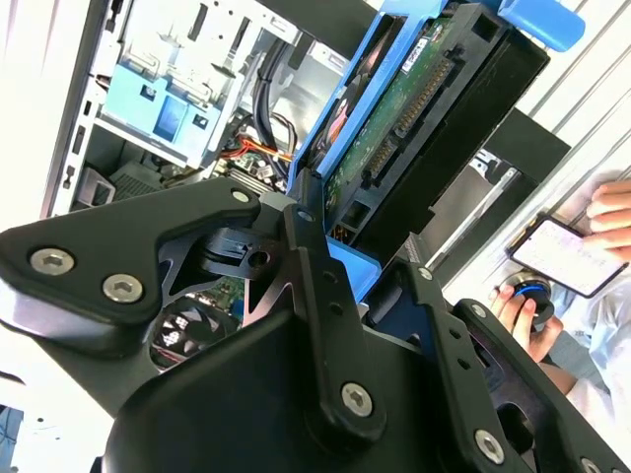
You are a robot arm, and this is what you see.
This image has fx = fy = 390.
the phone located at (567, 256) physical width: 8.4 cm.
depth of the disk located at (414, 118): 12.6 cm.
the phone located at (567, 256) z distance from camera: 55.6 cm.
